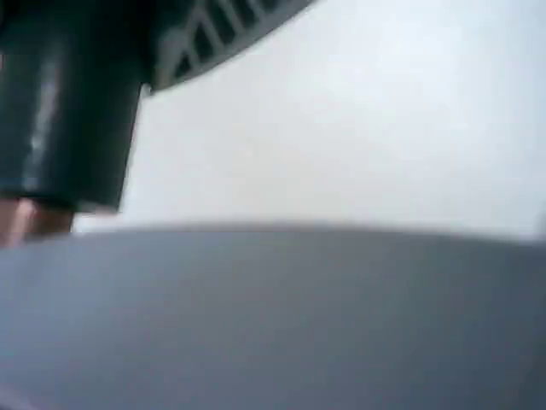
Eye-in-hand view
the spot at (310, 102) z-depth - 4.9 in
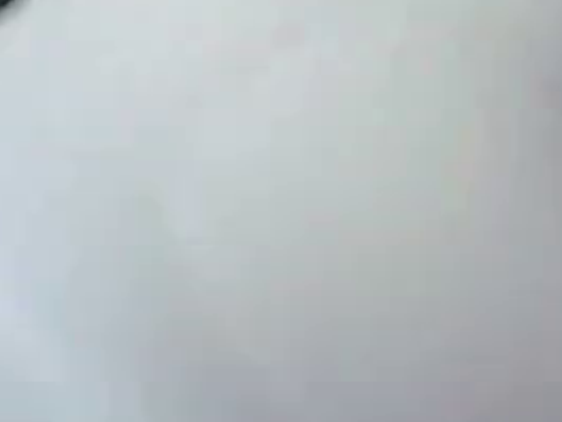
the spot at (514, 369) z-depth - 4.4 in
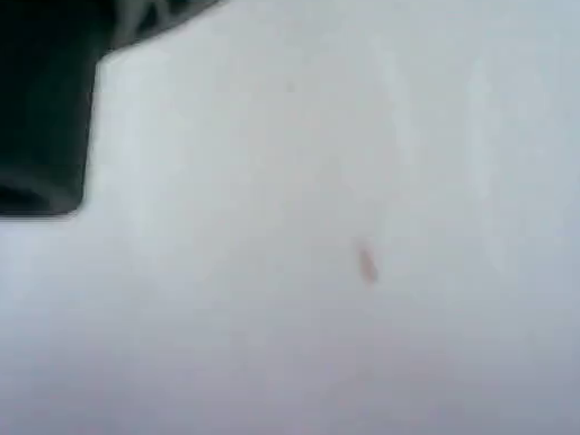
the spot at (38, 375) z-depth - 3.2 in
